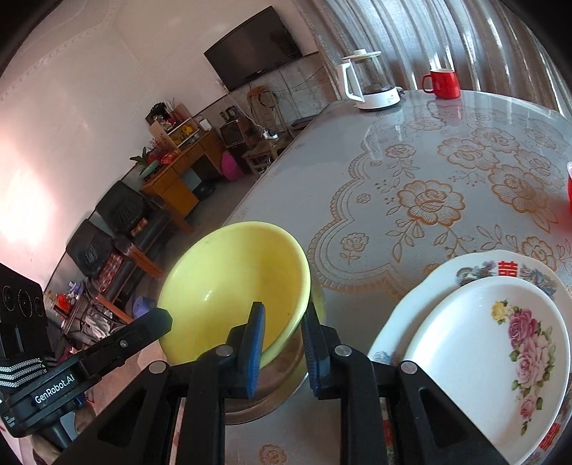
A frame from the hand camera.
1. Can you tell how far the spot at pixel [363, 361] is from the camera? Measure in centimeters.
That's 7.2 centimeters.
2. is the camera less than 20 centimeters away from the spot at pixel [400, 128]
Nope.
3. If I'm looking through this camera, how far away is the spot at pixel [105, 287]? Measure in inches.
About 69.1 inches.
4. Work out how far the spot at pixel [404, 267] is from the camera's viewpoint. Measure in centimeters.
Roughly 18.7 centimeters from the viewpoint.
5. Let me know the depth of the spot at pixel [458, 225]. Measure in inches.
About 7.1 inches.
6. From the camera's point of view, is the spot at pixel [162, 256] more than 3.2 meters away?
Nope.
